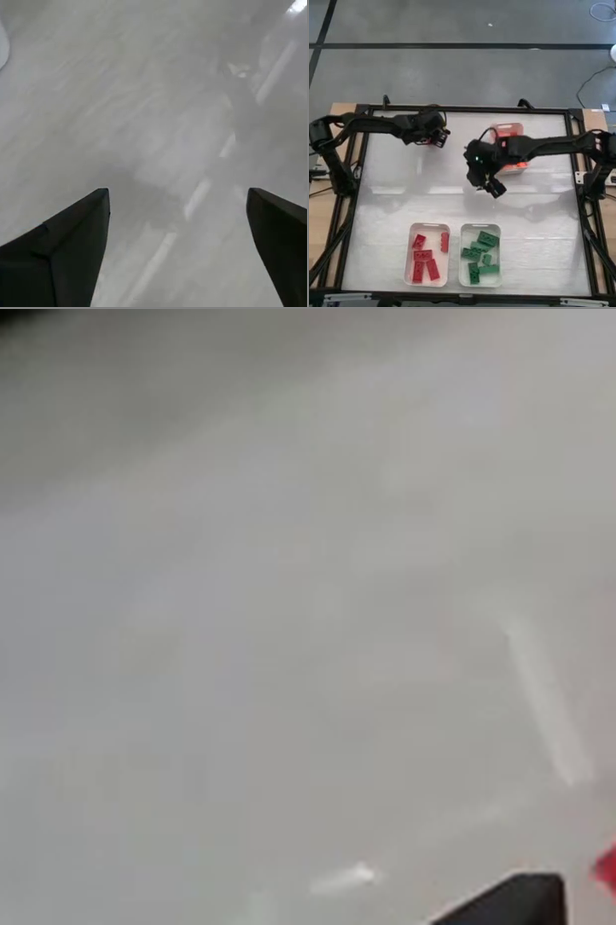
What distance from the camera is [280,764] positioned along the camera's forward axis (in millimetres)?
177

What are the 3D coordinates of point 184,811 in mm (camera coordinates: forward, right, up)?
(180, -15, -26)

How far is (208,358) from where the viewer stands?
0.20 metres

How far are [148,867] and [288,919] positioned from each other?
2.1 cm

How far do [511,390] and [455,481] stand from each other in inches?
0.59

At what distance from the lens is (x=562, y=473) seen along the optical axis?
0.17 m

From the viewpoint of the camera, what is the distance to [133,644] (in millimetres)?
191

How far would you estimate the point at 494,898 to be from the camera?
100 millimetres

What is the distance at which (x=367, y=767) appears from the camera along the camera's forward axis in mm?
171

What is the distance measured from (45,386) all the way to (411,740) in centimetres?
8.0

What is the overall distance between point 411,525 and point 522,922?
93mm

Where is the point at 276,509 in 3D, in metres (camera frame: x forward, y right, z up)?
(0.189, -0.003, 0.015)

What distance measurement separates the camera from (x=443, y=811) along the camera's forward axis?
165 millimetres

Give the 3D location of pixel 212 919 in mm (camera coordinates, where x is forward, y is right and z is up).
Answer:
(174, -11, -39)

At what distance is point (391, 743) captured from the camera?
0.17 m

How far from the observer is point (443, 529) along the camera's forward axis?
0.18 meters
